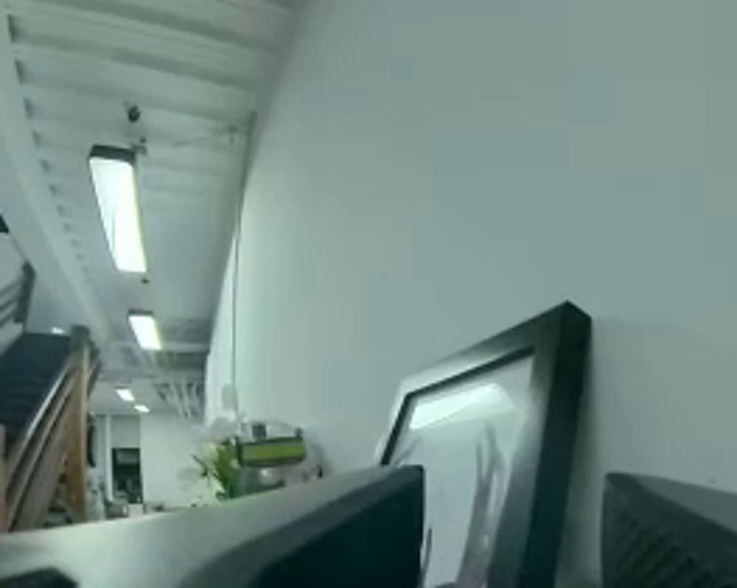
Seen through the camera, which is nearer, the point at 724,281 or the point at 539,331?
the point at 724,281

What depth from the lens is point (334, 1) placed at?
656 millimetres

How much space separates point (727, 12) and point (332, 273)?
1.327 feet

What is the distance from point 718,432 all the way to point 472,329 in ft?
0.42

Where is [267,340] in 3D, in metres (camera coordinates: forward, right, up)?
(0.863, -0.195, -0.089)

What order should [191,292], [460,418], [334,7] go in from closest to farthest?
[460,418] → [334,7] → [191,292]

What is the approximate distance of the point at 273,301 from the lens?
827mm

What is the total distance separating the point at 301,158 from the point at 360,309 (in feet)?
1.35

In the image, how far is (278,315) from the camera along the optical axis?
2.467ft

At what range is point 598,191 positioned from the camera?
0.440ft

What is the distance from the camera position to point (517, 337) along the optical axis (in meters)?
0.15

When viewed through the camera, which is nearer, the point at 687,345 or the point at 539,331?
the point at 687,345

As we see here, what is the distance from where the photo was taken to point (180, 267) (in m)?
3.22

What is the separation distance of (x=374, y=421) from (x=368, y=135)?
0.25m

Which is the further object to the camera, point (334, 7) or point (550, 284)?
point (334, 7)

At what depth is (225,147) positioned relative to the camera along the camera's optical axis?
2.09 meters

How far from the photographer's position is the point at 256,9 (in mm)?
1405

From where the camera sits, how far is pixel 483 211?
204 millimetres

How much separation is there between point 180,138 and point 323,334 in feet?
6.29

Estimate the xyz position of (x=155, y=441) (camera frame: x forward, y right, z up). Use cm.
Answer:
(554.2, -278.7, -185.0)

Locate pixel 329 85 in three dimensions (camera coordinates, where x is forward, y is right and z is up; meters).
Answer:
(0.577, -0.068, 0.288)

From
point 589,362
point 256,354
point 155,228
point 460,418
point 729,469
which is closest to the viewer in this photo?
point 729,469

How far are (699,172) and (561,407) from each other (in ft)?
0.29
